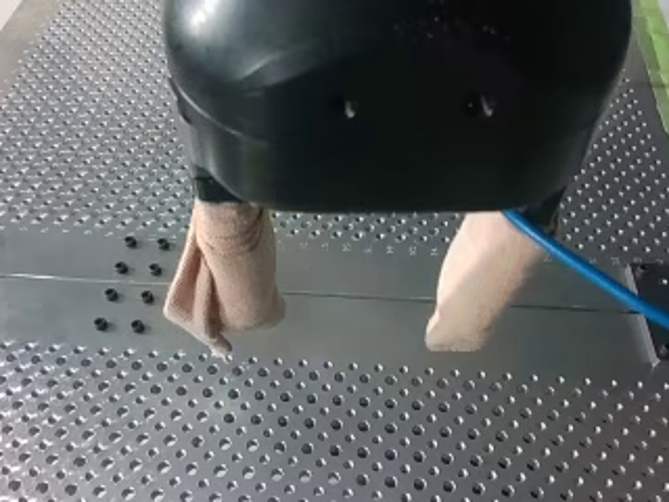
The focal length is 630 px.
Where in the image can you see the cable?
(628, 300)

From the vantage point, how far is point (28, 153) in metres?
0.65

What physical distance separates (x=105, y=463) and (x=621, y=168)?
54.8cm

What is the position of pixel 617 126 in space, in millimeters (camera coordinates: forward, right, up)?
(693, 304, 133)

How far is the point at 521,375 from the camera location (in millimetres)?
493

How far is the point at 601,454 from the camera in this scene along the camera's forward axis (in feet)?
1.49

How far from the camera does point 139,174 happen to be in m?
0.64

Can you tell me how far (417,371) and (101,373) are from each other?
24.6cm

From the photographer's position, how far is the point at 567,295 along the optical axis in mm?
545

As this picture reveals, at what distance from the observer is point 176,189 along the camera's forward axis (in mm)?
623

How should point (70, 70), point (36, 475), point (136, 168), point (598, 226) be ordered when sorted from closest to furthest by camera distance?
point (36, 475), point (598, 226), point (136, 168), point (70, 70)

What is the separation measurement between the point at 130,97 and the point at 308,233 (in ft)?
0.94

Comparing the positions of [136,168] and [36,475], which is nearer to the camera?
[36,475]

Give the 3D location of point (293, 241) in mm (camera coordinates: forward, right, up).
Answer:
(581, -37, 9)

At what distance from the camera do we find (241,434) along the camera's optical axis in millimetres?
464

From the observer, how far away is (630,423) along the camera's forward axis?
47.1 centimetres

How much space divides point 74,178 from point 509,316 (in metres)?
0.43

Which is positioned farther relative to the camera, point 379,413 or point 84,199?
point 84,199
